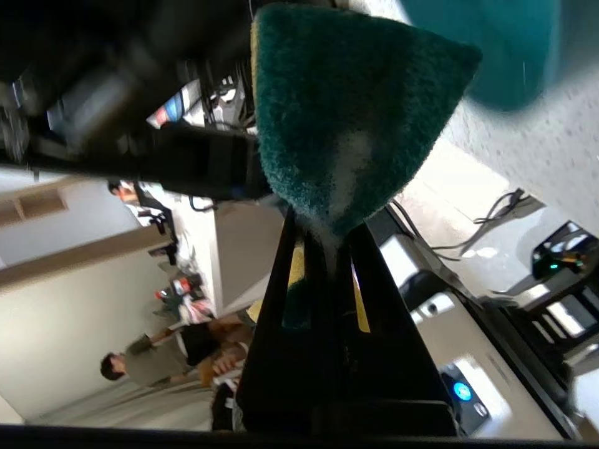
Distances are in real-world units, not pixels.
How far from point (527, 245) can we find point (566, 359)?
1.173ft

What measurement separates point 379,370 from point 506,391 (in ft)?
1.246

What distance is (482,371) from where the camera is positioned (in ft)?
1.275

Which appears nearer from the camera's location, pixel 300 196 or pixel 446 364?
pixel 300 196

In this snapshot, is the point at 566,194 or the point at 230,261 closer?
the point at 566,194

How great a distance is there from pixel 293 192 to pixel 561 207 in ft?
0.845

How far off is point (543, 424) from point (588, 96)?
0.297m

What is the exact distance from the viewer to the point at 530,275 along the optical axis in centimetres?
102.2

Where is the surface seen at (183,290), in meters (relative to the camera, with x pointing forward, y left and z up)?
(2.048, 0.599, -0.335)

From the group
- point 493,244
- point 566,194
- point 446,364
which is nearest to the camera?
point 566,194

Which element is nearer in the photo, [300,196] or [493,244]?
[300,196]

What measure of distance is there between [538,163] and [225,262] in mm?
1605

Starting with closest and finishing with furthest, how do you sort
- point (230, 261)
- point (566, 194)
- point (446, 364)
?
point (566, 194) < point (446, 364) < point (230, 261)

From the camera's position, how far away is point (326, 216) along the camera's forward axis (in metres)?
0.100

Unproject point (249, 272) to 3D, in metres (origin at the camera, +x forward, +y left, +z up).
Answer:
(1.888, 0.235, -0.222)

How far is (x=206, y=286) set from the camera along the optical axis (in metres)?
2.017

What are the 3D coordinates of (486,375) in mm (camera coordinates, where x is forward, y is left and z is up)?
(387, -177, -143)

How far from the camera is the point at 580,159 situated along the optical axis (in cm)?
26.1

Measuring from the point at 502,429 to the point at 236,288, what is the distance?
1.609 m

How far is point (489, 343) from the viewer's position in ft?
1.388

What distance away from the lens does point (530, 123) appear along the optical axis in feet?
0.926

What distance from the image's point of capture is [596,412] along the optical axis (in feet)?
2.810

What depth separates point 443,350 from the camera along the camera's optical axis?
0.376 m
